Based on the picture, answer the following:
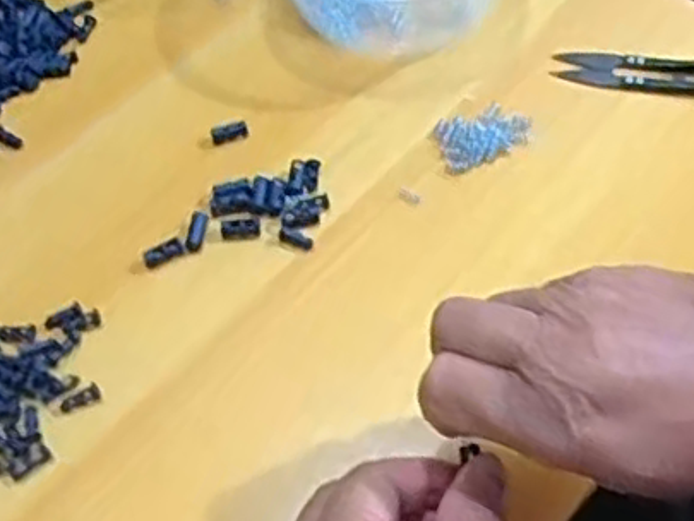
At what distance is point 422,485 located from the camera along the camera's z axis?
0.333m

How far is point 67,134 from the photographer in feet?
1.619

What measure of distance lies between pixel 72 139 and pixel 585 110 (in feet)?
0.849

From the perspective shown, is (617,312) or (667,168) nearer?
(617,312)

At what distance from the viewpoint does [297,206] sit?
0.454 metres

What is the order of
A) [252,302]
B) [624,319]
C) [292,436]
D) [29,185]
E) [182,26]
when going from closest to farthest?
1. [624,319]
2. [292,436]
3. [252,302]
4. [29,185]
5. [182,26]

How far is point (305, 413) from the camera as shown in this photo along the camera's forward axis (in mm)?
397

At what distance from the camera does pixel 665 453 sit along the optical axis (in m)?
0.282

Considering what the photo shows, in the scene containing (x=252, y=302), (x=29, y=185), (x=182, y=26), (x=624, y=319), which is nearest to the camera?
(x=624, y=319)

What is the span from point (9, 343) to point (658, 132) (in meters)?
0.319

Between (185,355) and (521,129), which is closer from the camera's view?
(185,355)

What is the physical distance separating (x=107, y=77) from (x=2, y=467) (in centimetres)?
21.7

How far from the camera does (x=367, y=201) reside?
0.454m

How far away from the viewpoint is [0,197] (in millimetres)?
470

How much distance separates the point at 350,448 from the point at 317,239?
0.106 m

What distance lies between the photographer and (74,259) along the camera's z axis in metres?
0.445

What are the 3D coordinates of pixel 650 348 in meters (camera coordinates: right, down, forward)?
(0.093, 0.027, 0.292)

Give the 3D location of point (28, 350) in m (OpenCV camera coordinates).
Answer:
(-0.136, 0.038, 0.418)

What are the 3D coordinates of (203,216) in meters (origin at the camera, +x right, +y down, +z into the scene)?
(-0.067, -0.021, 0.453)

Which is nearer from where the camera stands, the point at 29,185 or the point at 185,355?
the point at 185,355

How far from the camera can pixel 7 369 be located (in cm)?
41.2

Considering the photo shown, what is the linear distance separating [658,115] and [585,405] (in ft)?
0.778
